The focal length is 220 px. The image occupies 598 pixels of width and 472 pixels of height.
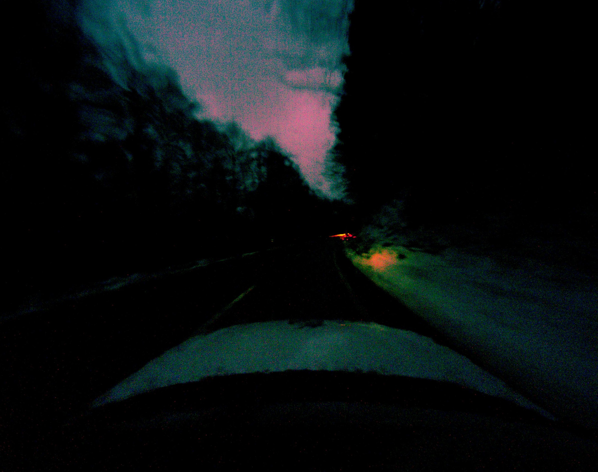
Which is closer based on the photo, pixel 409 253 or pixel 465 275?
pixel 465 275

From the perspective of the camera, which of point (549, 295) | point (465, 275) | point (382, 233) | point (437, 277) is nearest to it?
point (549, 295)

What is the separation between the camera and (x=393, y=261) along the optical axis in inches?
377

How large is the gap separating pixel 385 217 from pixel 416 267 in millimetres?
5118

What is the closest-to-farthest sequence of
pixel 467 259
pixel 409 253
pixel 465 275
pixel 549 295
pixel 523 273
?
pixel 549 295, pixel 523 273, pixel 465 275, pixel 467 259, pixel 409 253

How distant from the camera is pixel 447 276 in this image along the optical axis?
6.23 metres

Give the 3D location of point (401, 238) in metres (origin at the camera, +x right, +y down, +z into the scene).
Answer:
(4.20, 0.16, 9.62)

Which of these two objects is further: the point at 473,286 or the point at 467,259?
the point at 467,259

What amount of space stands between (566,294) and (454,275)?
2405mm

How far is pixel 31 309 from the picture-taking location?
5003 millimetres

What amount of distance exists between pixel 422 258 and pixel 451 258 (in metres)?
1.28

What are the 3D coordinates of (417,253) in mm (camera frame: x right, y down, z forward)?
(4806, 793, 9430)

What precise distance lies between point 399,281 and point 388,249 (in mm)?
3765

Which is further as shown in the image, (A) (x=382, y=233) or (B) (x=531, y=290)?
(A) (x=382, y=233)

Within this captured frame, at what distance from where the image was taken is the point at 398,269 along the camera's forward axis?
834 cm

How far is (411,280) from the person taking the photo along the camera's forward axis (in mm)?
6536

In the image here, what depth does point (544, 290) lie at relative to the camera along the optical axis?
407cm

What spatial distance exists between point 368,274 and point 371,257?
2.73 m

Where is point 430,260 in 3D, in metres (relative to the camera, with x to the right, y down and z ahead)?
(4.74, 0.96, 8.34)

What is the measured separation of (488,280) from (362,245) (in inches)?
314

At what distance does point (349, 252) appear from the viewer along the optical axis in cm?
1656

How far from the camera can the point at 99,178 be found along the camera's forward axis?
11866 mm

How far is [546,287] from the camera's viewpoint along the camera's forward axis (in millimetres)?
4103
